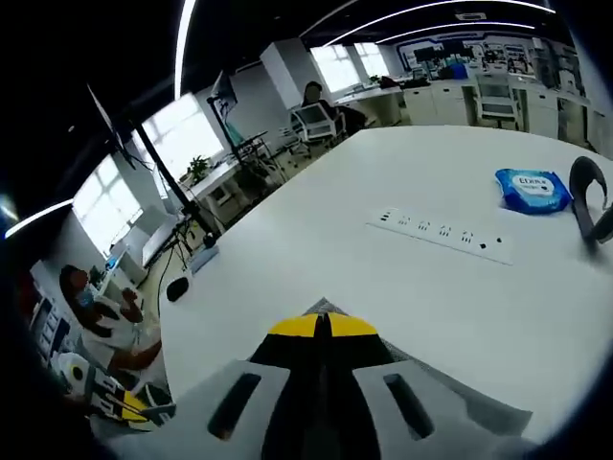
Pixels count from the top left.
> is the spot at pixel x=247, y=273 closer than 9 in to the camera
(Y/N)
N
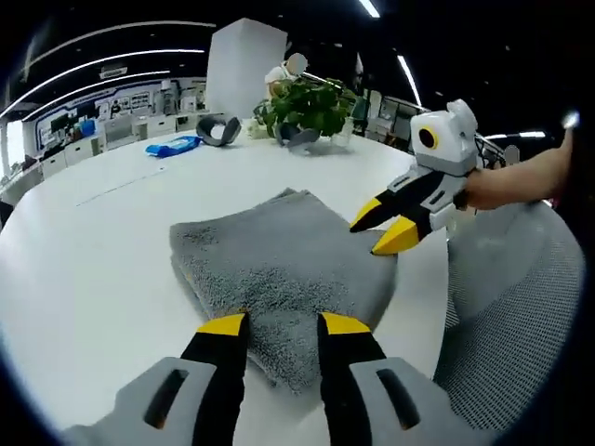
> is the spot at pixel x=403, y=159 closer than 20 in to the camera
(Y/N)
N
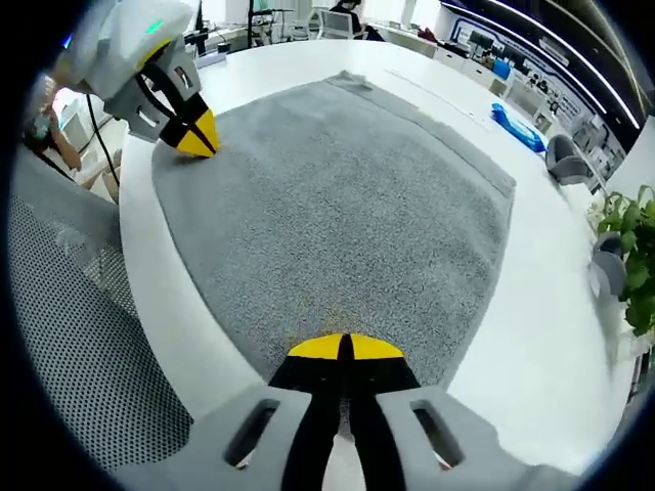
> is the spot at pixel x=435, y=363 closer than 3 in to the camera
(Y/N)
N
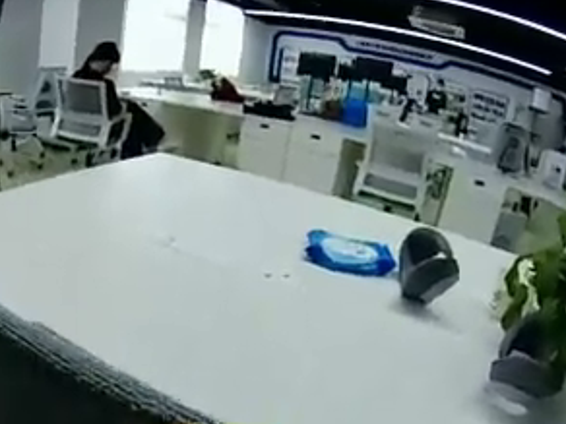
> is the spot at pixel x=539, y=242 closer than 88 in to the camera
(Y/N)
N
